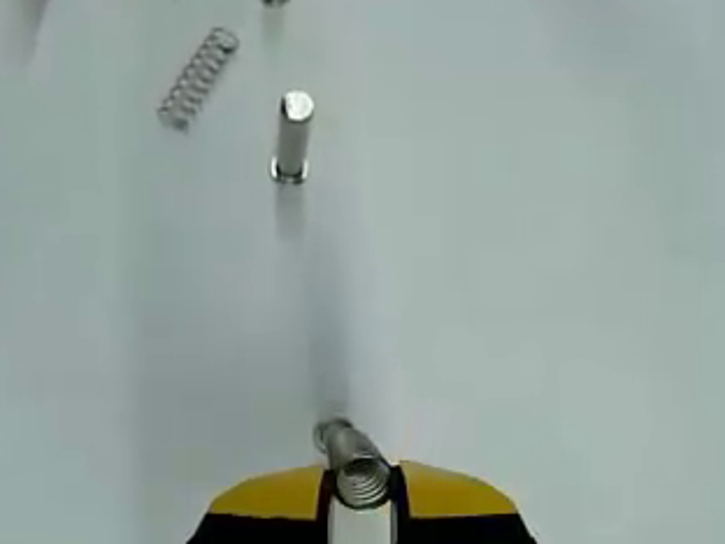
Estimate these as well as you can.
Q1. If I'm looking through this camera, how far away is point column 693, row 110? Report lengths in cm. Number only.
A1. 27.6

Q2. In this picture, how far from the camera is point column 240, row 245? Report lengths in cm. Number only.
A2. 20.0

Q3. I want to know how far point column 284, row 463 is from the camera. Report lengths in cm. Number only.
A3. 18.6

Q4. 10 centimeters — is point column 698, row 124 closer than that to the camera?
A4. No.

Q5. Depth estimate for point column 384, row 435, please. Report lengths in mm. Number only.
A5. 195

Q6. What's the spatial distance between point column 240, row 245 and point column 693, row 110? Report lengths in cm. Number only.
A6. 31.1

